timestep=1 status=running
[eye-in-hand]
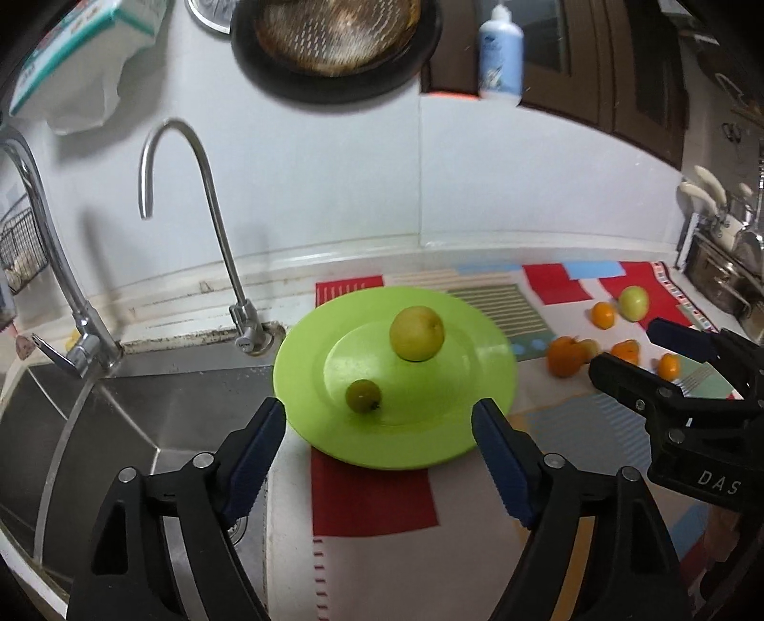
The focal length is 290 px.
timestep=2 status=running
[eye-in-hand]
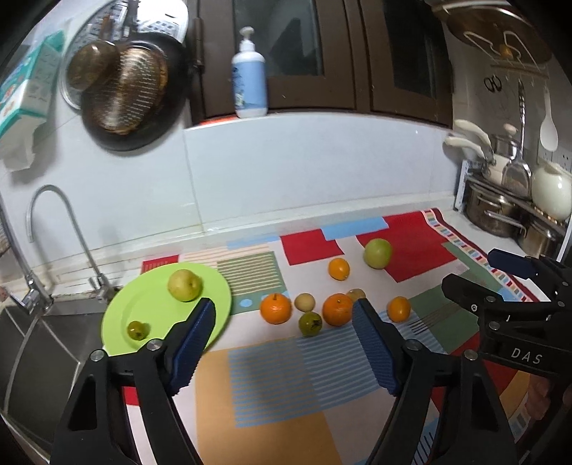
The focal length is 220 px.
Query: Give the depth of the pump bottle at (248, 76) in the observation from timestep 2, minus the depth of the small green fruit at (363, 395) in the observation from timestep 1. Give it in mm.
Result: 81mm
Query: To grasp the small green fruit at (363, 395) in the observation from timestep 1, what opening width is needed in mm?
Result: 28mm
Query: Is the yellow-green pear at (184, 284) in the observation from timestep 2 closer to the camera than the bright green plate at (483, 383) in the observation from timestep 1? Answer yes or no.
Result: no
